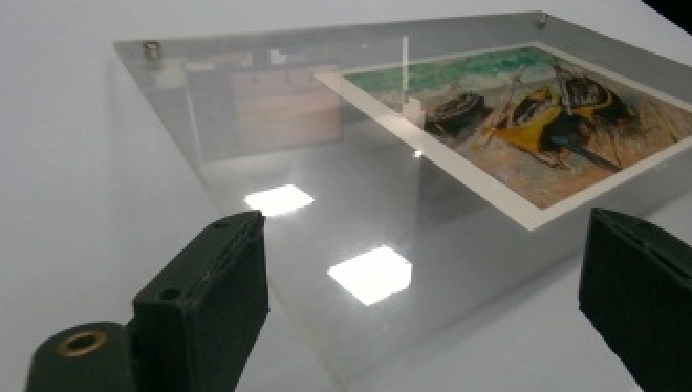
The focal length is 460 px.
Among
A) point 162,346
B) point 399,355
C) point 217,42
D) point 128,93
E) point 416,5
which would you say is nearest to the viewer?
point 162,346

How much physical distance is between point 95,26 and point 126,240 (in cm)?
13.9

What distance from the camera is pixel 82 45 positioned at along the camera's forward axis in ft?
0.769

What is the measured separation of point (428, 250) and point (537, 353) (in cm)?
6.1

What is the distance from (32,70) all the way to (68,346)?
19.9 centimetres

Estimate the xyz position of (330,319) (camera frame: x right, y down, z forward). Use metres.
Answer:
(-0.006, 0.046, 0.167)

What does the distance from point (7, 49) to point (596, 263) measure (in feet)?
0.849

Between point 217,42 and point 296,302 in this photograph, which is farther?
point 217,42

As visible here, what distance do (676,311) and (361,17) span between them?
0.290 m

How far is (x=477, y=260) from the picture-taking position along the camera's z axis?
0.201m

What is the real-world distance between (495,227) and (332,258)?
84mm

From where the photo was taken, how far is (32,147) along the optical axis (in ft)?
0.615

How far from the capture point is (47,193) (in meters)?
0.175

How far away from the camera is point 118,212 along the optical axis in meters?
0.176

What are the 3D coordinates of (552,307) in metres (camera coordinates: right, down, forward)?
(0.090, 0.048, 0.190)

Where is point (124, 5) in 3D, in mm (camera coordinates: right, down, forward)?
(-123, -106, 264)

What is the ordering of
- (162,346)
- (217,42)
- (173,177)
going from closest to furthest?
(162,346) → (173,177) → (217,42)

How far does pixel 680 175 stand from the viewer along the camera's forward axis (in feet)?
0.917

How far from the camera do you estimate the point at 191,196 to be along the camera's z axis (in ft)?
0.618

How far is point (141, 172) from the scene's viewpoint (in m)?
0.190

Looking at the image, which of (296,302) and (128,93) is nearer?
(296,302)

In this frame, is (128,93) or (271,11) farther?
(271,11)

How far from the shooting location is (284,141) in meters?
0.228
